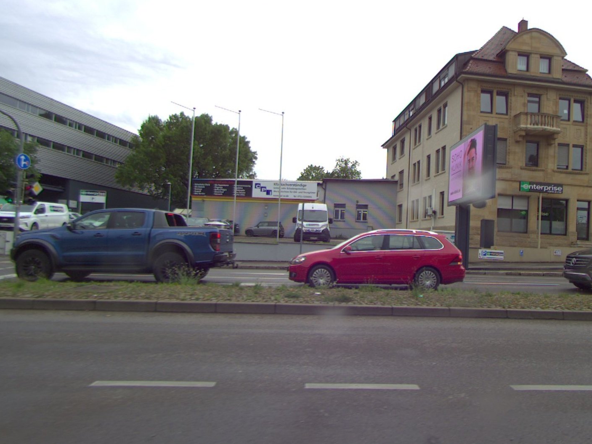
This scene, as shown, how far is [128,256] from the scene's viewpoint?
410 inches

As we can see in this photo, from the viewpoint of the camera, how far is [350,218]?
4300 cm

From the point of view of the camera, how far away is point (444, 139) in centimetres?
2918

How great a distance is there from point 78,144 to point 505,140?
58.1 meters

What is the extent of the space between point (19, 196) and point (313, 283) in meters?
14.5

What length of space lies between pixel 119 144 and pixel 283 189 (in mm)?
42551

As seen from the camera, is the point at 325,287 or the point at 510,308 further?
the point at 325,287

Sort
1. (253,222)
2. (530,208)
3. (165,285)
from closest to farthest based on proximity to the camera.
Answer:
(165,285), (530,208), (253,222)

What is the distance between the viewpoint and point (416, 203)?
114 feet

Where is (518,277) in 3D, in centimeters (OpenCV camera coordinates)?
(730, 176, 1286)

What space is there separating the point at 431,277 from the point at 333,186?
3412 centimetres

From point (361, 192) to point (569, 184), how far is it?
2005 centimetres

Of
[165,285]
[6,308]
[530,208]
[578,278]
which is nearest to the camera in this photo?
[6,308]

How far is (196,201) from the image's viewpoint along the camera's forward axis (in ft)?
137

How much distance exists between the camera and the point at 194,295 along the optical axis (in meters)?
7.52

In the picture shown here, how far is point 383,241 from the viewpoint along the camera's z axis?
989 centimetres

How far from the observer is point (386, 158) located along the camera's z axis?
4635 centimetres

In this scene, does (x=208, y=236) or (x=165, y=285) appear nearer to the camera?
(x=165, y=285)

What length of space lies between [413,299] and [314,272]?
3.12 metres

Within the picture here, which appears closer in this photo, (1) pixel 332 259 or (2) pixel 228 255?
(1) pixel 332 259

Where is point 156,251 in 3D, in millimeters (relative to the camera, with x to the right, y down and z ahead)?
(-3394, 707, 10628)

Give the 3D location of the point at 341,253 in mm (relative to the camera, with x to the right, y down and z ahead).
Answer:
(1110, 727, 9937)

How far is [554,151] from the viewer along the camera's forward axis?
2703cm
